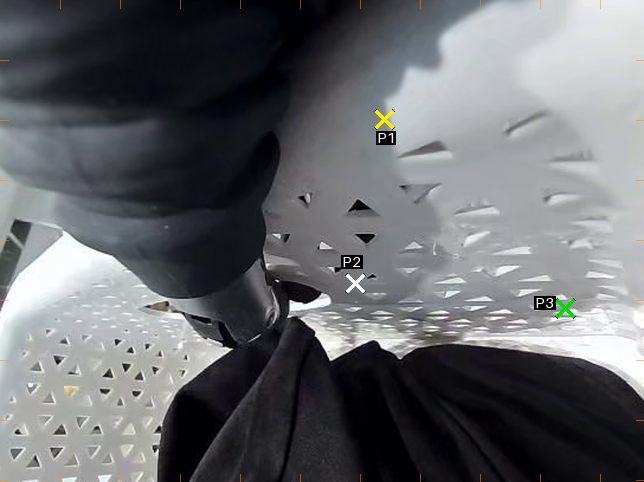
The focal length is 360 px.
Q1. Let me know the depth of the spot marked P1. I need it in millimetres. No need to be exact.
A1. ~60 millimetres

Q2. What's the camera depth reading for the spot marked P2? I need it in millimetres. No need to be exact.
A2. ~119 millimetres

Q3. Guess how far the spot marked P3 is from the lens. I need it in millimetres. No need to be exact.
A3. ~126 millimetres

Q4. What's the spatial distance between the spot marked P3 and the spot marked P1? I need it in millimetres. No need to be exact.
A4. ~108 millimetres

